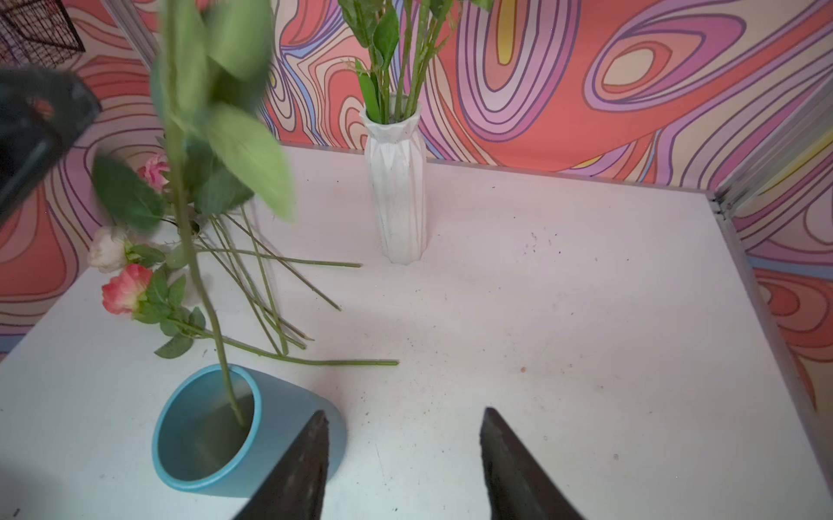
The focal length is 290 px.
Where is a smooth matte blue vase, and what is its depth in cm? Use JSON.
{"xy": [198, 436], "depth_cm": 22.6}
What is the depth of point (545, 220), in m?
0.540
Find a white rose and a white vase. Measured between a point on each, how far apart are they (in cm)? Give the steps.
White rose: at (105, 257), depth ≈ 49.9 cm
White vase: at (395, 148), depth ≈ 34.7 cm
Gap in the image plane ≈ 51.4 cm
Depth gap = 49.9 - 34.7 = 15.2 cm
Total distance = √(gap in the image plane² + depth gap²) = √(51.4² + 15.2²) = 53.6 cm
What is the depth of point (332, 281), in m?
0.503
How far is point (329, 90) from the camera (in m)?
0.633
